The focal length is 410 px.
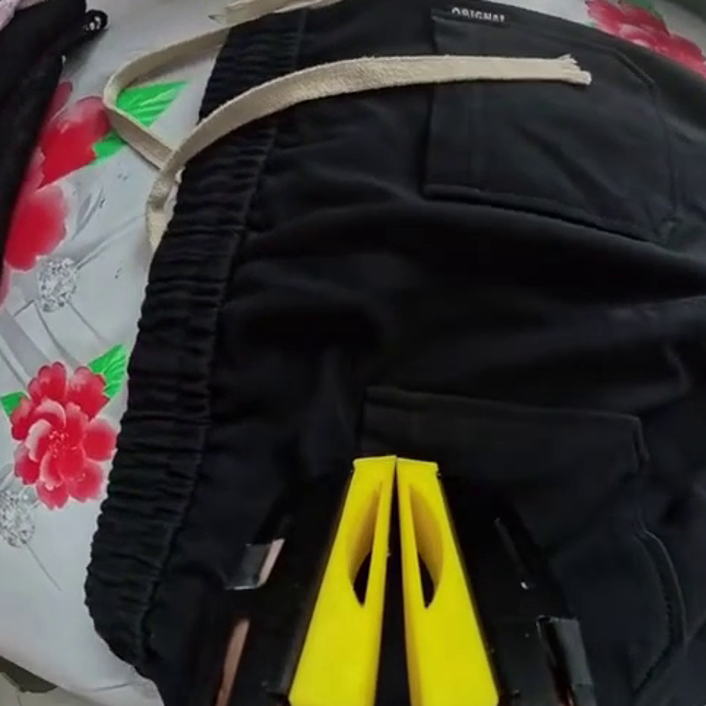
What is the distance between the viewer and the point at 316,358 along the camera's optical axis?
0.585 feet

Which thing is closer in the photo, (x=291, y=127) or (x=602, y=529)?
(x=602, y=529)

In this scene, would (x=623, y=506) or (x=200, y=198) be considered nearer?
(x=623, y=506)

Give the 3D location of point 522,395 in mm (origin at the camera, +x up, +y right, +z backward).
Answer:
(-16, 73, -167)

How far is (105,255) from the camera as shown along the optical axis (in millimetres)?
216

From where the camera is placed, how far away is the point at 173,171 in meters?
0.21

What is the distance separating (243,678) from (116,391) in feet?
0.60

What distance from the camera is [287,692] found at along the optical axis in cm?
5.2

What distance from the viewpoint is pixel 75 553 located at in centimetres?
17.7

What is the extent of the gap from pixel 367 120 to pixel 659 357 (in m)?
0.19

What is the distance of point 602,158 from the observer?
0.20m

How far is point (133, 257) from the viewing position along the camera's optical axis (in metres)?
0.21

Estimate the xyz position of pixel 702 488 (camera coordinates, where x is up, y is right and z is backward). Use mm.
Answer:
(-59, 179, -153)

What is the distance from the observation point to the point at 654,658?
10.3 centimetres

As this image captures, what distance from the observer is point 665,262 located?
7.09 inches

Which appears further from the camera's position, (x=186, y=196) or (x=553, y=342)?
(x=186, y=196)

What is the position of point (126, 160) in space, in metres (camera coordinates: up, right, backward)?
(0.126, -0.140, -0.229)

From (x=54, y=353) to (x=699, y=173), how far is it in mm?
415

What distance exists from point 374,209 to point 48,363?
195 mm

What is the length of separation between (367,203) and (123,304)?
0.14 m

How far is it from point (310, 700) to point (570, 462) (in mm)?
151
